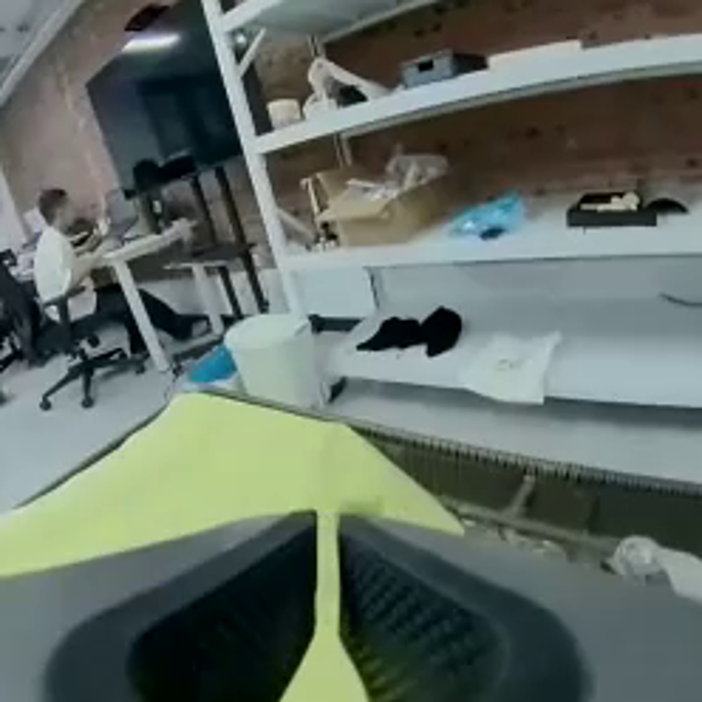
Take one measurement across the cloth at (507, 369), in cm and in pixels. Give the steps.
True size: about 25.4 cm
Edge pixels: (462, 369), (547, 369)
Size in the image = 547 - 462 = 85 px
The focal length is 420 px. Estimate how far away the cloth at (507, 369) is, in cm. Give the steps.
Depth = focal length * true size / size in the image = 420 * 25.4 / 85 = 125.5 cm
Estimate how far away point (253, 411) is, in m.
0.47
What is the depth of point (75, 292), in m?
2.11
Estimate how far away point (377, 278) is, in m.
2.02
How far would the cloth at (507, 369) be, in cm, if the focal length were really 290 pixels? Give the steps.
Depth = focal length * true size / size in the image = 290 * 25.4 / 85 = 86.7 cm
